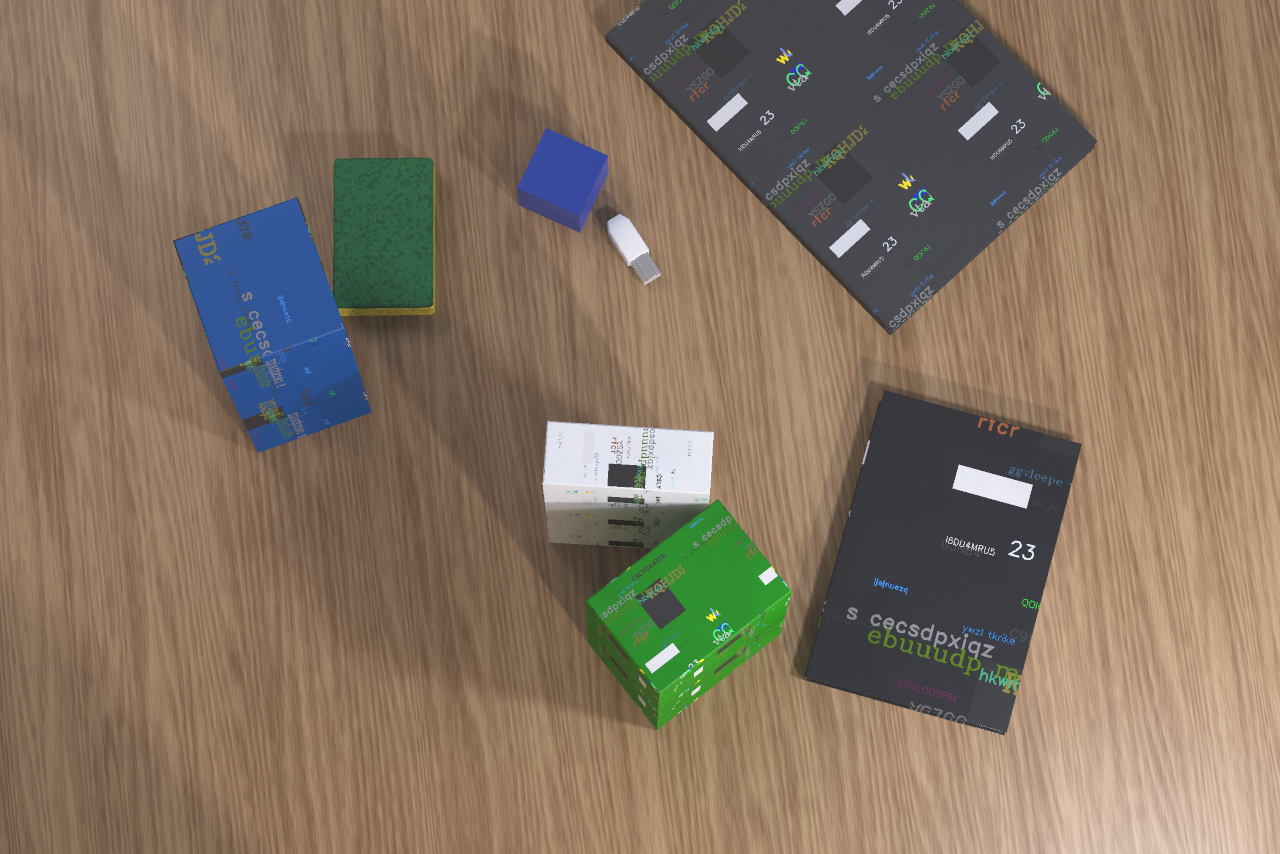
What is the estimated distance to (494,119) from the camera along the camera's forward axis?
2.264 m

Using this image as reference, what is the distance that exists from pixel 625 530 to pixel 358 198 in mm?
258

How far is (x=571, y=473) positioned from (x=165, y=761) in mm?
327

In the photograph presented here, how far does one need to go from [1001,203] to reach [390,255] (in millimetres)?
360

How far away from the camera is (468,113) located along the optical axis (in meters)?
2.264

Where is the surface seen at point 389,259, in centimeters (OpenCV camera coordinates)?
(-14.6, -9.8, 222.0)

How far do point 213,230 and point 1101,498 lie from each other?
1.811ft

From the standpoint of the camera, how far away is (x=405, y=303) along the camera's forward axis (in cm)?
221.5

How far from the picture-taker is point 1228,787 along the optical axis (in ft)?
7.170

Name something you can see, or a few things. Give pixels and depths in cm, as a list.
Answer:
- box (623, 482): 203.2 cm
- sponge (384, 236): 222.3 cm

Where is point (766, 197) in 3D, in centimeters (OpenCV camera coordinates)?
(7.4, -13.5, 224.1)

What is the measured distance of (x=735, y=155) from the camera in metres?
2.246

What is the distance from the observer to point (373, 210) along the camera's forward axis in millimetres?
2226

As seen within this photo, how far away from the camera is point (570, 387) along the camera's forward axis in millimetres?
2231

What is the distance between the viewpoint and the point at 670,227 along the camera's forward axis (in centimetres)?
225.1
